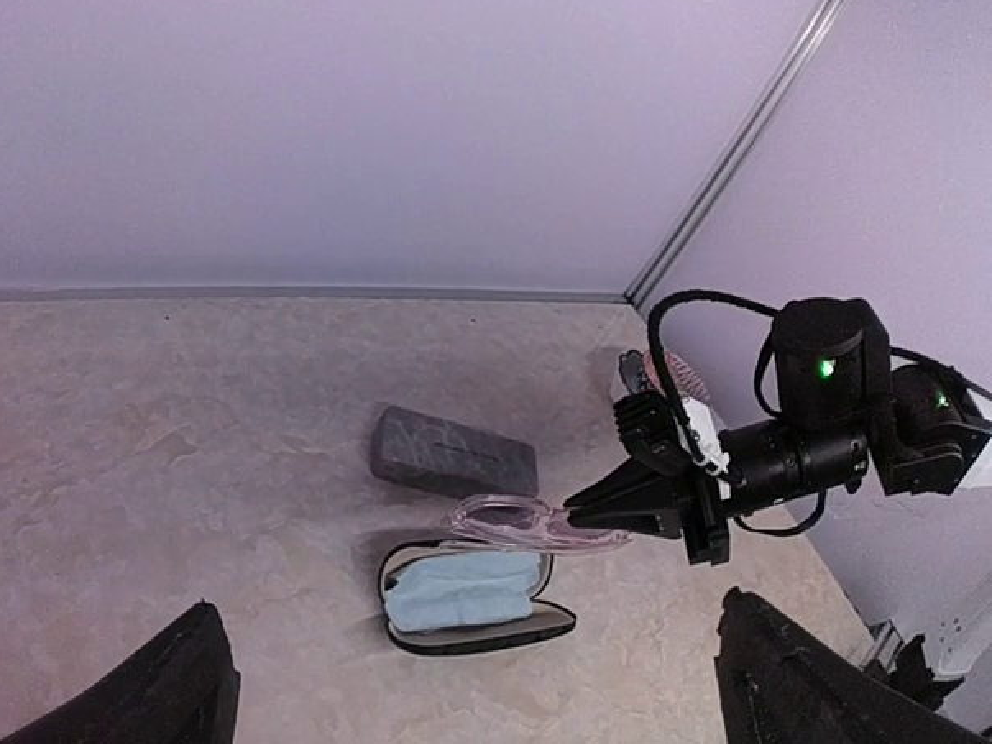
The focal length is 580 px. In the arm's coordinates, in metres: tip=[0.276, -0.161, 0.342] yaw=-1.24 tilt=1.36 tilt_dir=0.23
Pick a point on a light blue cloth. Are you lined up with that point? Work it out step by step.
Light blue cloth: pixel (472, 588)
Spot straight below the gripper: below the picture
Offset right in the picture ≈ 0.142 m
Offset up in the picture ≈ 0.190 m
Picture right, in the arm's axes = (cos(yaw), sin(yaw)) = (cos(-1.24), sin(-1.24)) = (0.325, -0.946)
Picture up, in the arm's axes = (-sin(yaw), cos(yaw)) = (0.946, 0.325)
Move = offset right · picture right + offset up · picture up = 0.142 · (0.325, -0.946) + 0.190 · (0.946, 0.325) = (0.226, -0.073) m
New position = tip + move = (0.276, -0.161) + (0.226, -0.073) = (0.502, -0.234) m
Length of the move = √(0.226² + (-0.073)²) = 0.237 m
Lined up (within 0.02 m)? 0.237 ≥ 0.02, so no
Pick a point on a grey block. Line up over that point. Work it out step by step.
Grey block: pixel (424, 452)
Spot straight below the gripper: below the picture
Offset right in the picture ≈ 0.086 m
Offset up in the picture ≈ 0.307 m
Picture right, in the arm's axes = (cos(yaw), sin(yaw)) = (cos(-1.24), sin(-1.24)) = (0.325, -0.946)
Picture up, in the arm's axes = (-sin(yaw), cos(yaw)) = (0.946, 0.325)
Move = offset right · picture right + offset up · picture up = 0.086 · (0.325, -0.946) + 0.307 · (0.946, 0.325) = (0.318, 0.018) m
New position = tip + move = (0.276, -0.161) + (0.318, 0.018) = (0.594, -0.143) m
Length of the move = √(0.318² + 0.018²) = 0.319 m
Already lined up (within 0.02 m)? 0.319 ≥ 0.02, so no
